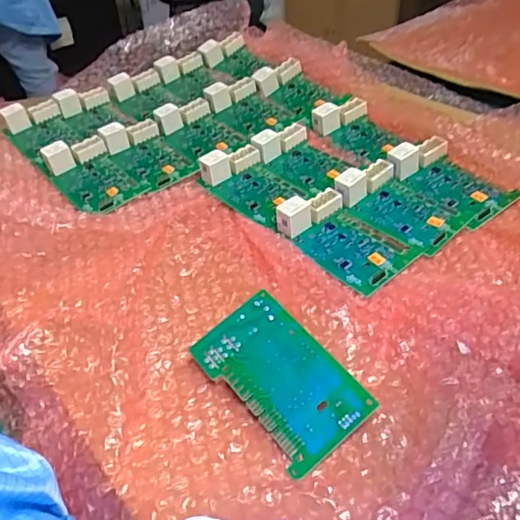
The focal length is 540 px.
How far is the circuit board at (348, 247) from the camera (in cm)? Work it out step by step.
Edge pixels: (292, 239), (419, 254)
Physical span ≈ 9.3 cm
Span in the image = √((419 - 292)² + (254 - 239)²) = 128 px
Depth = focal length · physical span / span in the image = 540 · 9.3 / 128 = 39.2 cm
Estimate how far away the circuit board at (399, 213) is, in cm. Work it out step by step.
Edge pixels: (368, 194), (449, 239)
Physical span ≈ 7.2 cm
Span in the image = √((449 - 368)² + (239 - 194)²) = 93 px
Depth = focal length · physical span / span in the image = 540 · 7.2 / 93 = 41.8 cm
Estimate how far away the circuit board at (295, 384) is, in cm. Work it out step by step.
Edge pixels: (229, 314), (338, 446)
Physical span ≈ 9.6 cm
Span in the image = √((338 - 229)² + (446 - 314)²) = 171 px
Depth = focal length · physical span / span in the image = 540 · 9.6 / 171 = 30.3 cm
